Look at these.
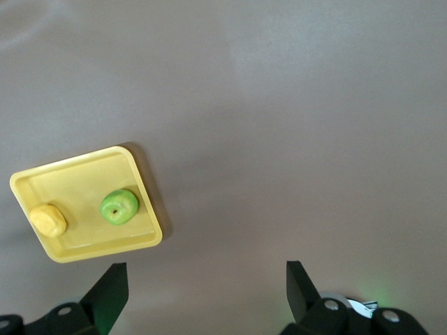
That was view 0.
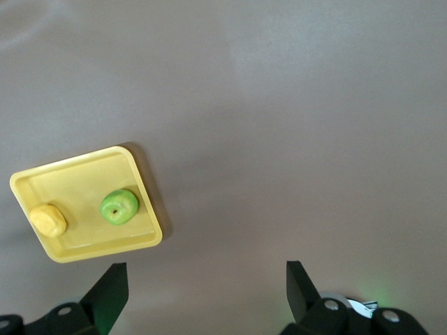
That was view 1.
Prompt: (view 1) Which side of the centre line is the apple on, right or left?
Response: left

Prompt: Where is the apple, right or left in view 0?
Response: left

